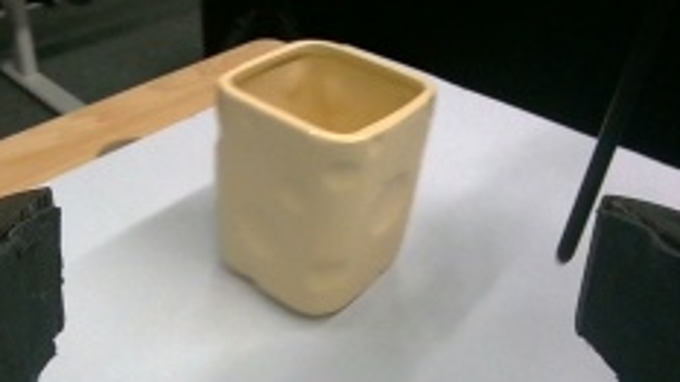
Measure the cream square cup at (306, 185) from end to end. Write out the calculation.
True size ≈ 13.5 cm
Opposite edges: (281, 303), (336, 46)
Apparent size = √((336 − 281)² + (303 − 46)²) = 263 px
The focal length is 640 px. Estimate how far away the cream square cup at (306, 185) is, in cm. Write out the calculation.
Distance from the camera = focal length × true size / apparent size = 640 × 13.5 / 263 = 32.9 cm
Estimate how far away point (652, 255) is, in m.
0.080
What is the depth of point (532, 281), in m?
0.357
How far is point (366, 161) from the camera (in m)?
0.265
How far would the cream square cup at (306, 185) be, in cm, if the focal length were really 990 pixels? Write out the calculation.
Distance from the camera = focal length × true size / apparent size = 990 × 13.5 / 263 = 50.8 cm
